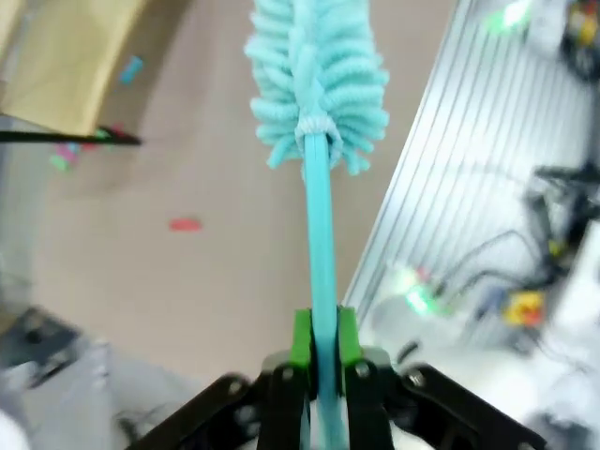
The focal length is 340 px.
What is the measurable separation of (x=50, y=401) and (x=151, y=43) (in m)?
2.510

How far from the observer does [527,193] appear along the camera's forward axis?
65.7 centimetres

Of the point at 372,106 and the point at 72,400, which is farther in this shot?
the point at 72,400

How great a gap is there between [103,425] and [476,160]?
97.19 inches

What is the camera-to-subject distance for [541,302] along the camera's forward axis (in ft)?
2.206

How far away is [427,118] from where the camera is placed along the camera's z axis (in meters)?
0.630

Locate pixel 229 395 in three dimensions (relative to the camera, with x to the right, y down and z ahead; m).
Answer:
(-0.023, 0.051, 0.095)

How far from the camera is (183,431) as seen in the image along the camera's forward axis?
80 millimetres

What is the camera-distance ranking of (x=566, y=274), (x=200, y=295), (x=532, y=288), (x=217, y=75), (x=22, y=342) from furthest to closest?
(x=22, y=342) → (x=532, y=288) → (x=566, y=274) → (x=200, y=295) → (x=217, y=75)

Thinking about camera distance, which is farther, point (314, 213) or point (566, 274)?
point (566, 274)

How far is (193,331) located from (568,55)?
3.464ft

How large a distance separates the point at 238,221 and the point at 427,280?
410 millimetres

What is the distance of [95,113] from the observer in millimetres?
336

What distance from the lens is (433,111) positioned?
2.059ft

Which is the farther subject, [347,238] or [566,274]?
[566,274]

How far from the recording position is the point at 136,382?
1.621 metres

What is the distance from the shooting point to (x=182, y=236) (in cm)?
53.0

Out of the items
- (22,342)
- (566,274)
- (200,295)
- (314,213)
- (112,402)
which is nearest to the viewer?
(314,213)

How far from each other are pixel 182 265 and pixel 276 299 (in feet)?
0.546

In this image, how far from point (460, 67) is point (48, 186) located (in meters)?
0.858

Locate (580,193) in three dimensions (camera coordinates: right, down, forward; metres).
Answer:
(0.625, -0.084, 0.585)

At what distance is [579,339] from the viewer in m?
0.551

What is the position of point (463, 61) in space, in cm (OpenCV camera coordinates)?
(33.8, -35.9, 60.6)
